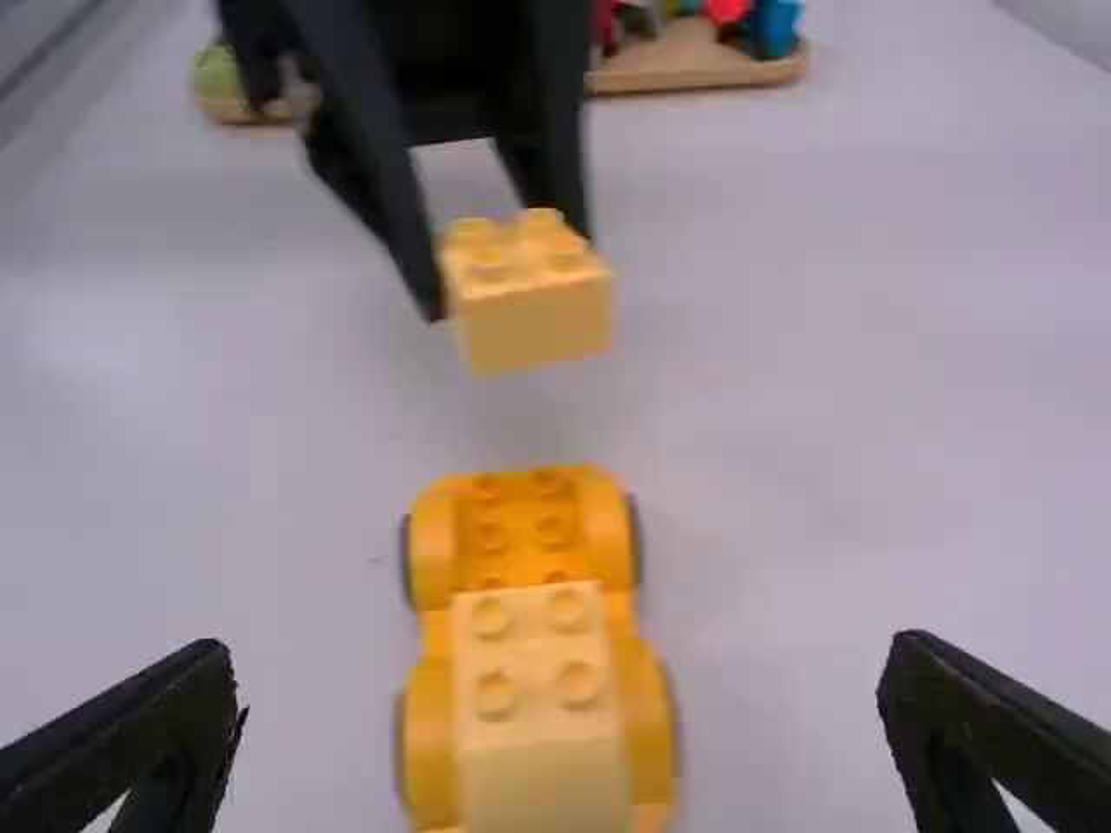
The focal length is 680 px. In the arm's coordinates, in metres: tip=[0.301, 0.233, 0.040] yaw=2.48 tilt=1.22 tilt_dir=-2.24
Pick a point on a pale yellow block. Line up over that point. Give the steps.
Pale yellow block: at (542, 747)
Spot straight below the gripper: (561, 772)
Gap right in the image ≈ -0.004 m
Gap up in the image ≈ 0.005 m
Image right, in the arm's axes = (cos(yaw), sin(yaw)) = (cos(2.48), sin(2.48)) = (-0.789, 0.614)
Image up, in the arm's axes = (-sin(yaw), cos(yaw)) = (-0.614, -0.789)
Move = gap right · image right + gap up · image up = -0.004 · (-0.789, 0.614) + 0.005 · (-0.614, -0.789) = (0.000, -0.006) m
Goal = tip + move = (0.301, 0.233) + (0.000, -0.006) = (0.301, 0.227) m
Length of the move = √(0.000² + (-0.006)²) = 0.006 m
Already lined up (within 0.02 m)? 0.006 < 0.02, so yes
